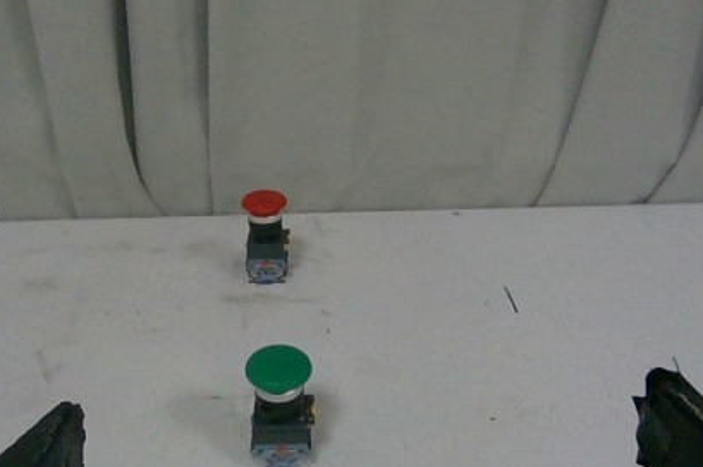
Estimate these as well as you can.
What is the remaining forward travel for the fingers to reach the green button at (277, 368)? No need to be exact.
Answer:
22 centimeters
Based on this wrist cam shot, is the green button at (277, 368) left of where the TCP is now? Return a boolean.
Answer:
true
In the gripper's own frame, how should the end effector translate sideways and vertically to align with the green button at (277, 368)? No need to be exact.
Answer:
left 1 centimeter / down 18 centimeters
